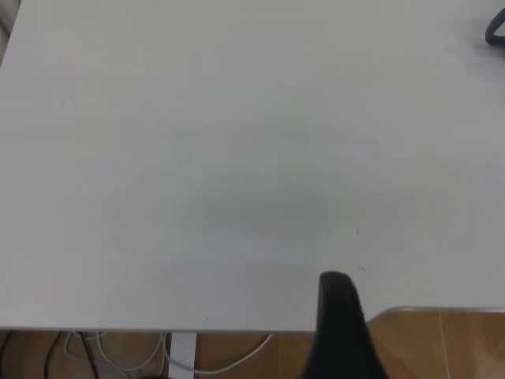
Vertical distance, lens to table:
18.1 inches
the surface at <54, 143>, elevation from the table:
0.0 inches
